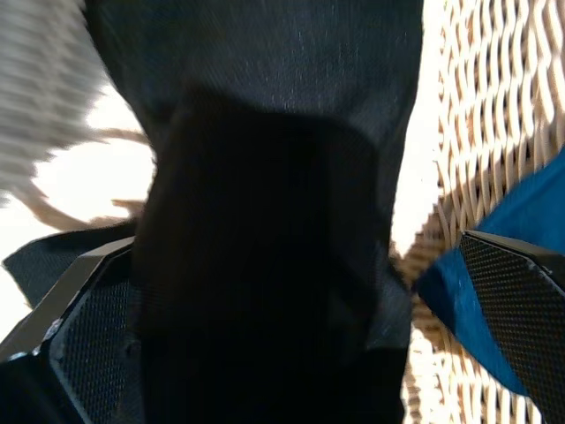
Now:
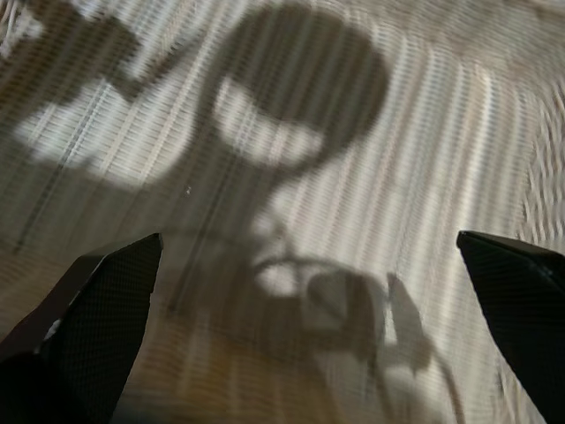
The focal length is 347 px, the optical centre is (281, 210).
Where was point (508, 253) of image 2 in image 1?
on the gripper
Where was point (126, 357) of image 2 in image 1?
on the gripper
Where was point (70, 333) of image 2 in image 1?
on the gripper
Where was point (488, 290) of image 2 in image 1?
on the gripper
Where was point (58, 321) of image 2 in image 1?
on the gripper
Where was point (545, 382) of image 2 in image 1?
on the gripper
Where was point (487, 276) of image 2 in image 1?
on the gripper
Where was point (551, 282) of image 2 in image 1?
on the gripper
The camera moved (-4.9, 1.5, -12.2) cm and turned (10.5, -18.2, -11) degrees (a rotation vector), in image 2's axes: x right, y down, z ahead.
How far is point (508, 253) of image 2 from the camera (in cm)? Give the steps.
Same point in image 1: it moves with the camera, so can't triangulate
Estimated depth ≈ 8.1 cm
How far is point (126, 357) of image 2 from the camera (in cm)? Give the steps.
Same point in image 1: it moves with the camera, so can't triangulate
Estimated depth ≈ 8.5 cm
